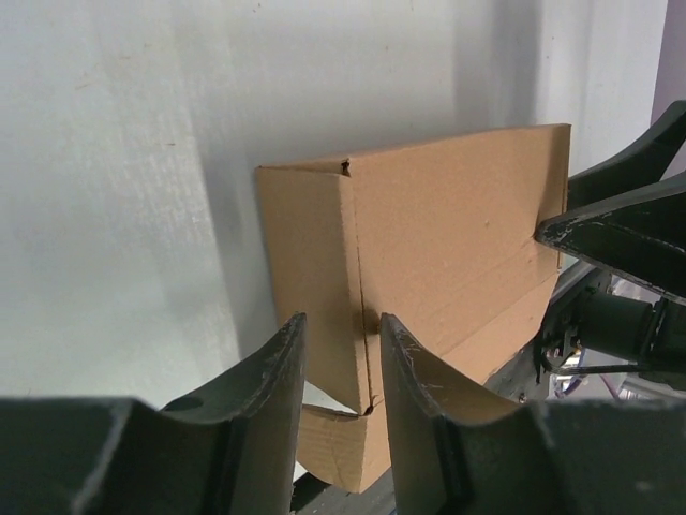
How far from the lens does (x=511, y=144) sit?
18.3 cm

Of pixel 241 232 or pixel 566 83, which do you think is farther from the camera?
pixel 566 83

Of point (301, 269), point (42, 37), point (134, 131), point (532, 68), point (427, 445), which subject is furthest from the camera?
point (532, 68)

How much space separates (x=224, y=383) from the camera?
0.287 ft

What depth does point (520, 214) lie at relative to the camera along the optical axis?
0.20 m

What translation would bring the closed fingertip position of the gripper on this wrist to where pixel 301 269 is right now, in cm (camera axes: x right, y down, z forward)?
(-1.3, -1.7, 0.2)

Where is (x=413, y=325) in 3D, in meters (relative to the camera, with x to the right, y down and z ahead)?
(0.026, 0.022, 0.158)

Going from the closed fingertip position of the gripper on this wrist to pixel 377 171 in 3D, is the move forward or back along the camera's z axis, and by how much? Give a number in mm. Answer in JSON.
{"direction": "back", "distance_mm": 21}

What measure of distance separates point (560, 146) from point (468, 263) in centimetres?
9.5

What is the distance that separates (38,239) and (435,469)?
12.3 cm

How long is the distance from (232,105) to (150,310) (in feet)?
0.26

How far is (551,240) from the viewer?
0.737 ft

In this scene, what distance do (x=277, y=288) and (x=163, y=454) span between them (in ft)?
0.43

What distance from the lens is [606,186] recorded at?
0.27 m

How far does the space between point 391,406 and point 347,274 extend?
4.1 cm

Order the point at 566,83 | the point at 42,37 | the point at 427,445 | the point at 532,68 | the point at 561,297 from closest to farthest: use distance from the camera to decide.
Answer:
the point at 427,445 < the point at 42,37 < the point at 532,68 < the point at 566,83 < the point at 561,297

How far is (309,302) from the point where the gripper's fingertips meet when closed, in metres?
0.01

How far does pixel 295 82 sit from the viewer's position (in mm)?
165

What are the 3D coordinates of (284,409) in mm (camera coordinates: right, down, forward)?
(-14, 34, 100)

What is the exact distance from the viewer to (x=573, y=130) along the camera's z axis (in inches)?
14.43

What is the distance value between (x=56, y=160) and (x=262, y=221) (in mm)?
72

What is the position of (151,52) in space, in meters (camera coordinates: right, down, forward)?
(-0.059, -0.067, 0.127)

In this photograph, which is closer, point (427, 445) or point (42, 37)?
point (427, 445)

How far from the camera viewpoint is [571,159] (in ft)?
1.24

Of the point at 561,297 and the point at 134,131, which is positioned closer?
the point at 134,131

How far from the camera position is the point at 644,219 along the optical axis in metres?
0.21

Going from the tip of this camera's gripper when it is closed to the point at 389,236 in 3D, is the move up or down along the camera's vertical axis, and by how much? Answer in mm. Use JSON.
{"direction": "up", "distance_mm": 28}
